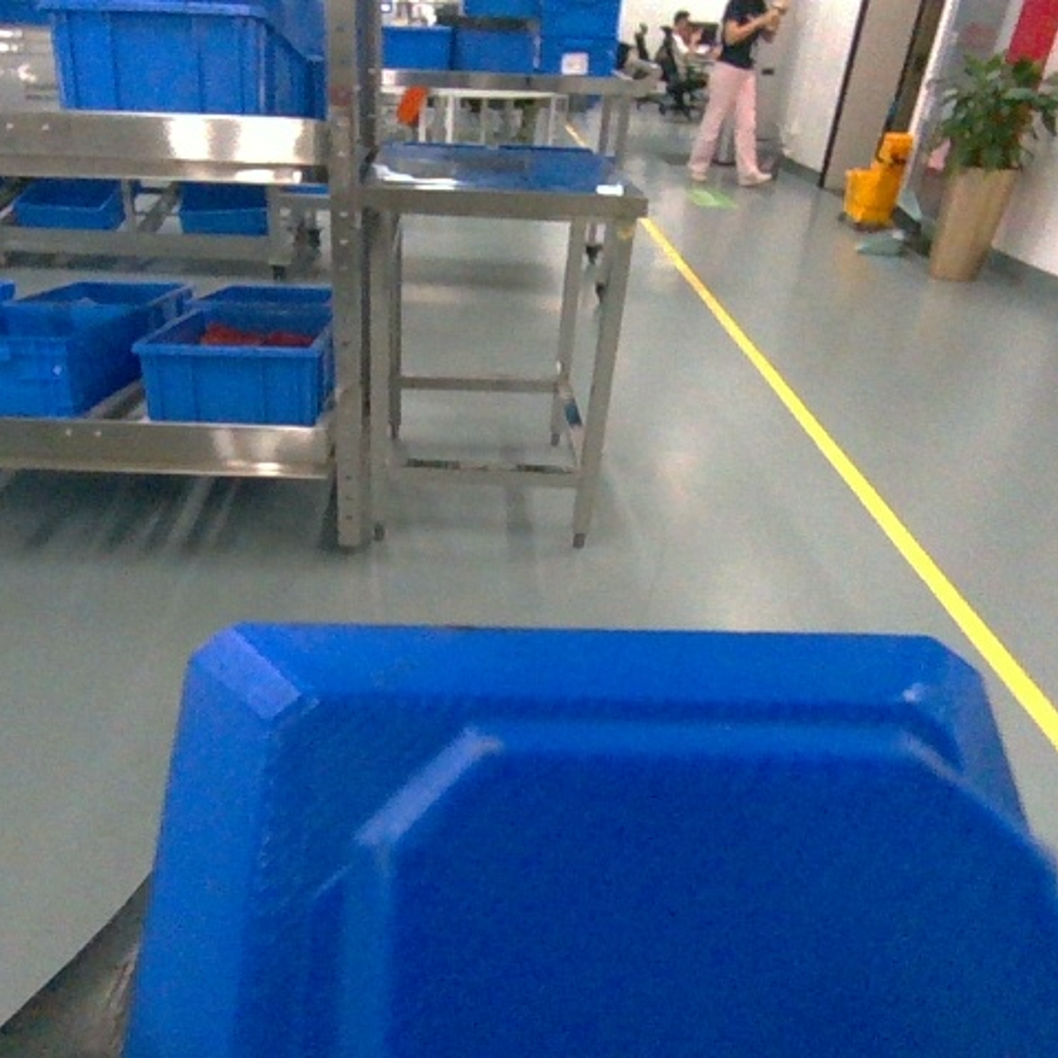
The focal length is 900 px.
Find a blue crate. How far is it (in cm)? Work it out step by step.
Pixel: (195, 384)
Edge pixels: (141, 359), (326, 367)
Size in the image = sqrt((326 - 141)^2 + (367 - 359)^2) = 185 px
Physical size: about 35.1 cm
Distance = focal length * physical size / size in the image = 900 * 35.1 / 185 = 170.8 cm
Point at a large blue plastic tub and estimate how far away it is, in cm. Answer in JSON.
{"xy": [38, 358], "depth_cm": 173.0}
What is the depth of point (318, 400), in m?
1.803
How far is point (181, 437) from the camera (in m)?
1.734
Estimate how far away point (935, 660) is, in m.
0.086
